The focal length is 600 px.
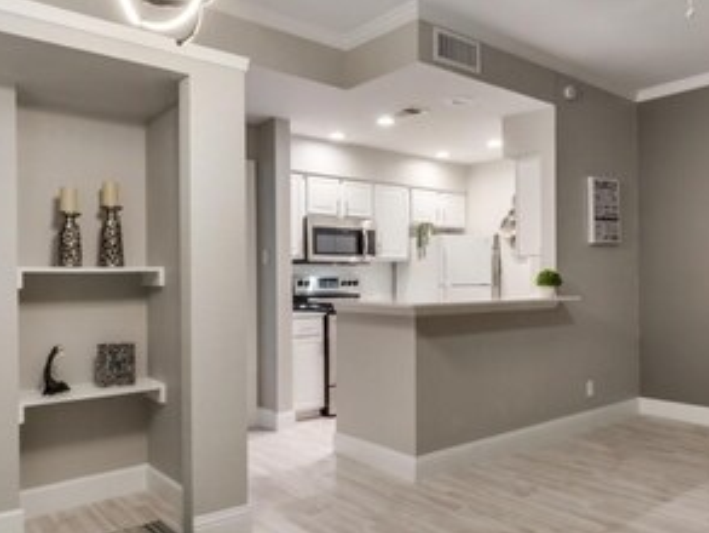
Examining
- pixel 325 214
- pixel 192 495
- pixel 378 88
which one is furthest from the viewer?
pixel 325 214

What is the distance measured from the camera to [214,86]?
2.88 m

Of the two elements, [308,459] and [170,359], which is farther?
[308,459]

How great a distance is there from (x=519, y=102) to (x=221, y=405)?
113 inches

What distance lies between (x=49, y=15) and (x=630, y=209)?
425 centimetres

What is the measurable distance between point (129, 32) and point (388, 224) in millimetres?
3512

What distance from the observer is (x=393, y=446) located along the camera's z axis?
3.70 metres

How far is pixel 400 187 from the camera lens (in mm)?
5989

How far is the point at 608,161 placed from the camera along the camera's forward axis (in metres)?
4.66

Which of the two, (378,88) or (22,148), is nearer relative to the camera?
(22,148)

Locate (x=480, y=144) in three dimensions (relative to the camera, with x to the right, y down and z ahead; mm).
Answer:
(1209, -1136, 5517)

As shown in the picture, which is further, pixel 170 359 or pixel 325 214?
pixel 325 214

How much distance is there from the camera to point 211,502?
2.81 metres

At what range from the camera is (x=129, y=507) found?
3.29 meters

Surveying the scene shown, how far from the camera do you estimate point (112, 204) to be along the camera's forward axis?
3.29 meters

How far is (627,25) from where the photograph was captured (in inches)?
141

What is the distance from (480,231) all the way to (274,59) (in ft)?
11.7

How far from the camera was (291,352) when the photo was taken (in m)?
4.95

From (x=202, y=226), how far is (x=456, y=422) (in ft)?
6.55

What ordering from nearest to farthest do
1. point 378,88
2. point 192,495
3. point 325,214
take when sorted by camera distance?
1. point 192,495
2. point 378,88
3. point 325,214

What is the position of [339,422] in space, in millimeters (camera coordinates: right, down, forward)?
(-72, 1082, 4136)

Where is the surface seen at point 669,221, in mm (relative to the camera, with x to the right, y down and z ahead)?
(2613, -366, 4690)

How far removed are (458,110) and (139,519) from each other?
10.8ft
